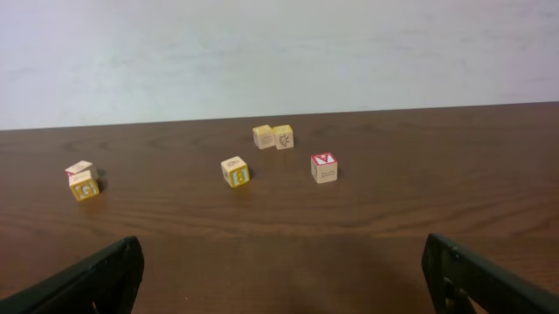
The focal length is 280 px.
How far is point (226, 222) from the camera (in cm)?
34.8
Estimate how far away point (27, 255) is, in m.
0.34
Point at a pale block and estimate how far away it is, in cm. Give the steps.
Position in the image: (84, 187)
Edges: (78, 173), (88, 197)
Size in pixels = sqrt((88 - 78)^2 + (197 - 173)^2) = 26 px
Physical size ≈ 3.7 cm
Depth = focal length * physical size / size in pixels = 280 * 3.7 / 26 = 39.8 cm
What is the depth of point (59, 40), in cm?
58.2
